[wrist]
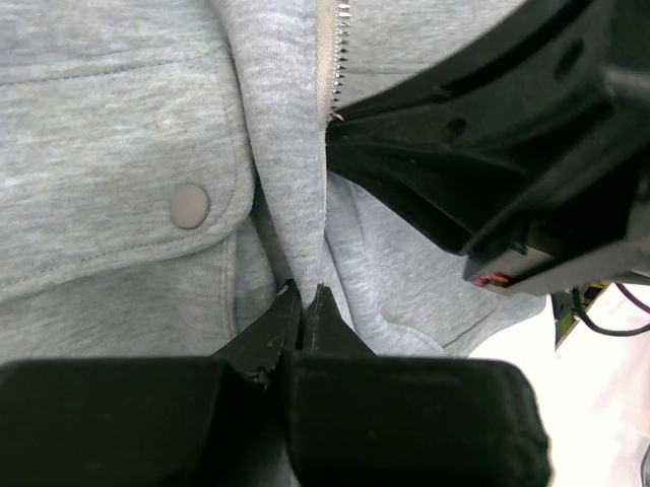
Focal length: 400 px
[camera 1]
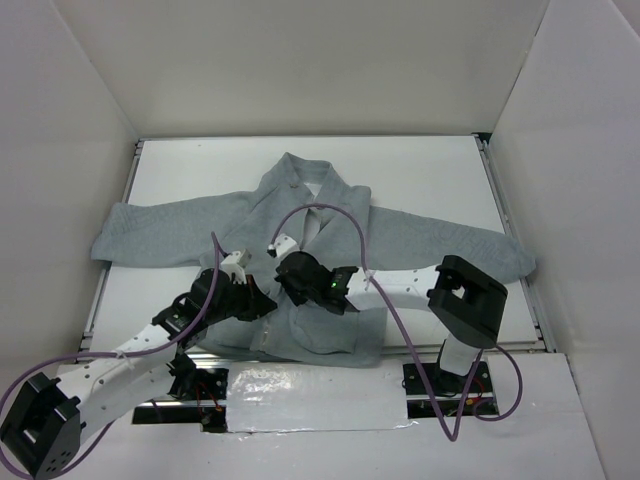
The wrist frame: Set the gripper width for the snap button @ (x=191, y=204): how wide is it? 15mm
